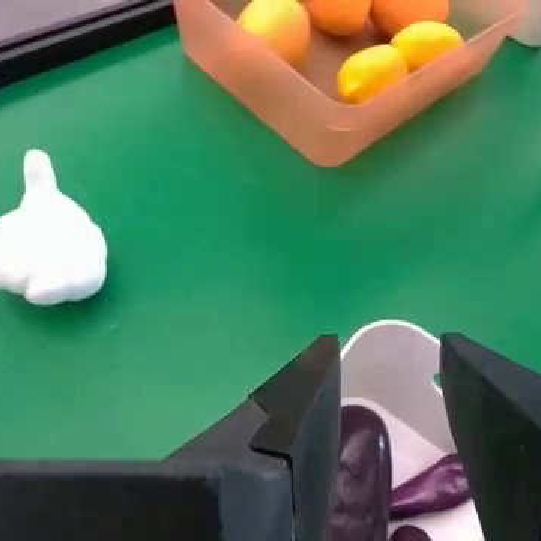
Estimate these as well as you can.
Operator: If we only count the gripper's forward direction, how far is the garlic bulb at [42, 248] from the fingertips? Answer in centimeters. Round it. Just the number.
Robot: 14
Operator: Relative to the gripper, how far over to the left or right is the garlic bulb at [42, 248]? Answer in centimeters. Round it. Just the number. Count right as positive.
Robot: -16
